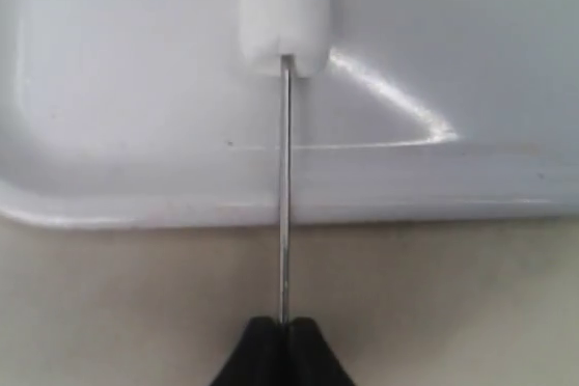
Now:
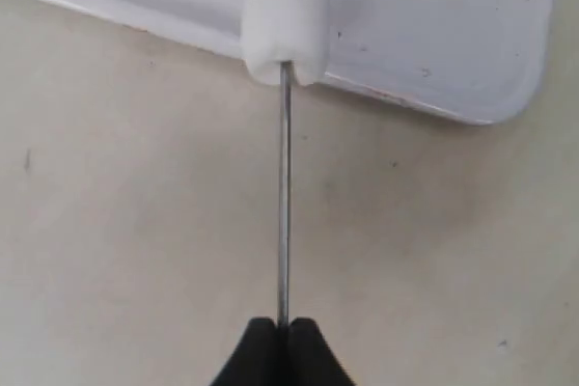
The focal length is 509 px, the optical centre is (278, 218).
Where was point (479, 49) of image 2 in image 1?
out of view
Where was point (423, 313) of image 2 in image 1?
out of view
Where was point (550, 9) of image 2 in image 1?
out of view
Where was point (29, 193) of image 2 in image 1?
out of view
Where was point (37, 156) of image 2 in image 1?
out of view
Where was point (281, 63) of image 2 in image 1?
moved
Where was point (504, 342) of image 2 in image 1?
out of view
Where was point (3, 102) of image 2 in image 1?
hidden
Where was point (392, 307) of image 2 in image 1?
out of view
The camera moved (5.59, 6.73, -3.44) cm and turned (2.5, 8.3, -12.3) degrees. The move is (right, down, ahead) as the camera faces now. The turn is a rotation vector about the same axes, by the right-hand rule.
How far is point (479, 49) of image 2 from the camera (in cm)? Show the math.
Same point in image 1: out of view, so can't triangulate
Depth by eye ~ 20.6 cm
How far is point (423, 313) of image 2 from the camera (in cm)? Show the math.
Same point in image 1: out of view, so can't triangulate
Depth by eye ~ 19.9 cm
